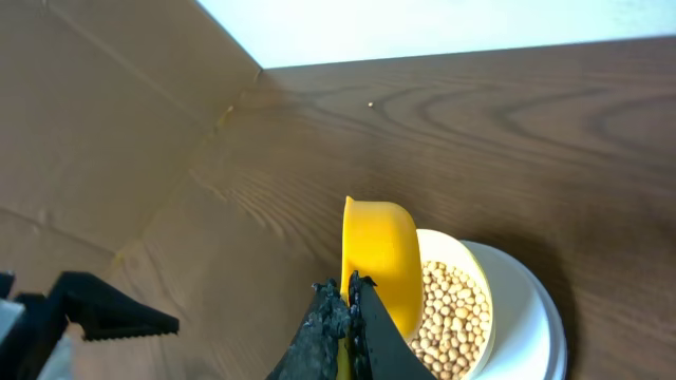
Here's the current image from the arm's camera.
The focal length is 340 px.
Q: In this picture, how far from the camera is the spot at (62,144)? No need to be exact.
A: About 71 cm.
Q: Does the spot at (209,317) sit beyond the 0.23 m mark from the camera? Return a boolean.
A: True
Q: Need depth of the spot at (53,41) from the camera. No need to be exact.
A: About 66 cm.
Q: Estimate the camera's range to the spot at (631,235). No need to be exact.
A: About 25 cm.
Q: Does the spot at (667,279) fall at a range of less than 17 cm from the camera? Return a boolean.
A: False
